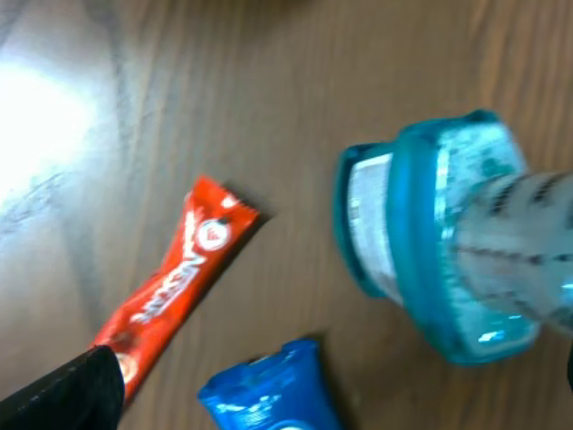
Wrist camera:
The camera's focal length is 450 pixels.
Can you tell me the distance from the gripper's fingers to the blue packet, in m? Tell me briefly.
0.137 meters.
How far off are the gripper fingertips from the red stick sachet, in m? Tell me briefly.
About 0.155 meters straight-line.
